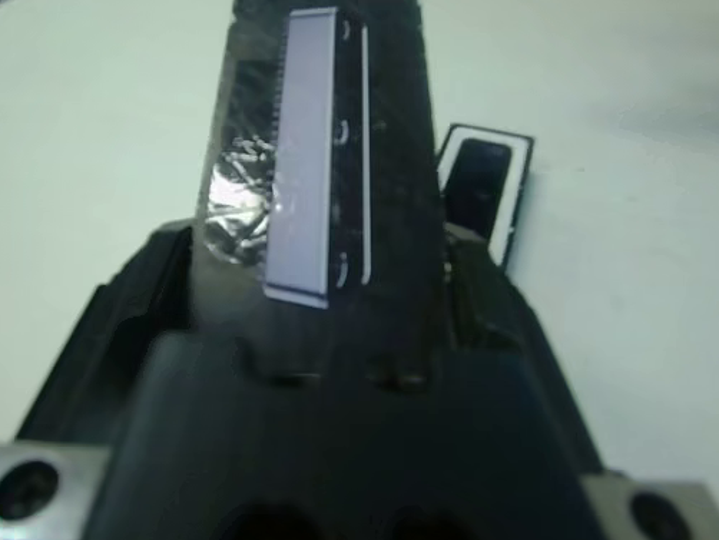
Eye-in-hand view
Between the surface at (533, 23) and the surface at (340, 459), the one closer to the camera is the surface at (340, 459).
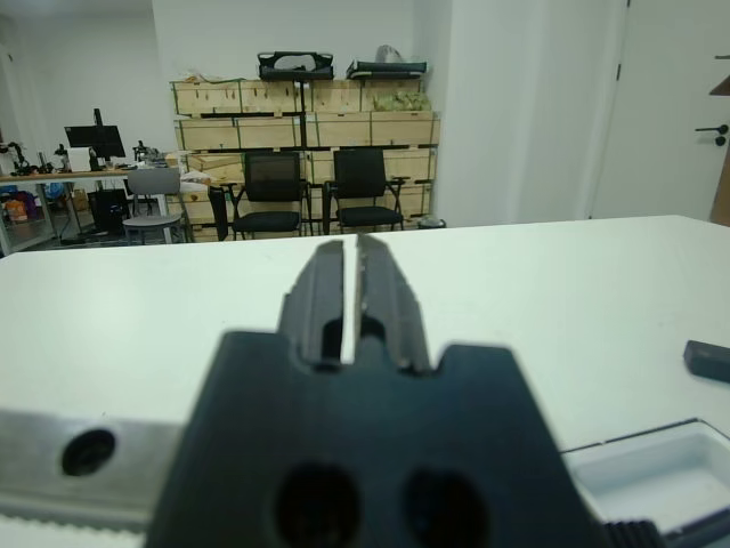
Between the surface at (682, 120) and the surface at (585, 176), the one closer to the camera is the surface at (682, 120).
